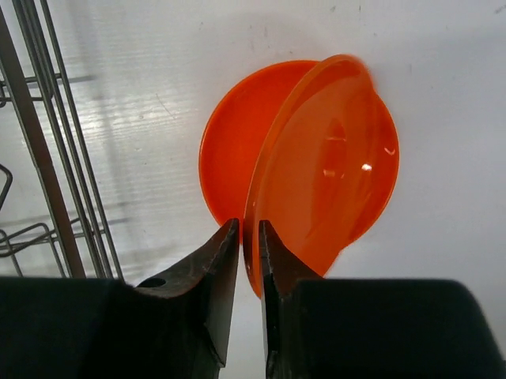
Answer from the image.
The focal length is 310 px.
Would the rack at 50,79 have to move rightward in the picture to reach its centre?
=> yes
One statement says the rack at 50,79 is right of the image centre; another says it is left. Which should be accepted, the first or the second?
=> the second
